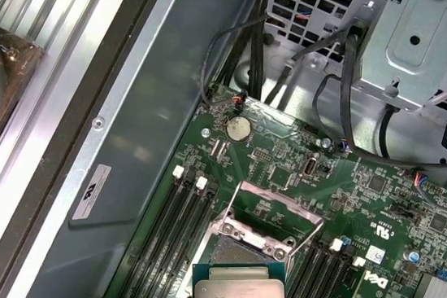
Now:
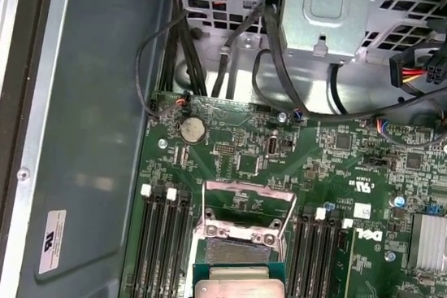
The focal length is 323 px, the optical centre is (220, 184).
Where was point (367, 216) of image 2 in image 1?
[378, 261]
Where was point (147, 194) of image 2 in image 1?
[178, 175]
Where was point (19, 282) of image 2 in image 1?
[63, 221]
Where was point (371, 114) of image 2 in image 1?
[412, 166]
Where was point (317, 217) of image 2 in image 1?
[332, 247]
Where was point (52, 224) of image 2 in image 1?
[97, 176]
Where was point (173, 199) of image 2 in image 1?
[201, 187]
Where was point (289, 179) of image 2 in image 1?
[315, 203]
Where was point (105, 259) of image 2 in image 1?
[122, 224]
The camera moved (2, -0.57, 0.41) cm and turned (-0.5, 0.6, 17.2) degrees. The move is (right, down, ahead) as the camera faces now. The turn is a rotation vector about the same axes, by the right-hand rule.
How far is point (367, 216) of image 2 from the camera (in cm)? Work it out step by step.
Match in image 1: (378, 261)
Lens distortion: small
With the camera's turn undone = (378, 261) rotated by (0.5, -0.6, -17.2) degrees = (389, 208)
Disparity in x = 389 - 367 = 22 px
Pixels from centre = 389 - 220 = 169 px
Depth = (focal length * move right - pixels from centre * move ahead) / disparity = (323 * 2 - 169 * 0.41) / 22 = (646 - 69.29) / 22 = 576.71 / 22 = 26.2 cm
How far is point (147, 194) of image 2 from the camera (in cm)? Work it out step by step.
Match in image 1: (178, 175)
Lens distortion: small
With the camera's turn undone = (178, 175) rotated by (0.5, -0.6, -17.2) degrees = (173, 186)
Disparity in x = 173 - 147 = 26 px
Pixels from centre = 173 - 220 = -47 px
Depth = (focal length * move right - pixels from centre * move ahead) / disparity = (323 * 2 - (-47) * 0.41) / 26 = (646 - (-19.27)) / 26 = 665.27 / 26 = 25.6 cm
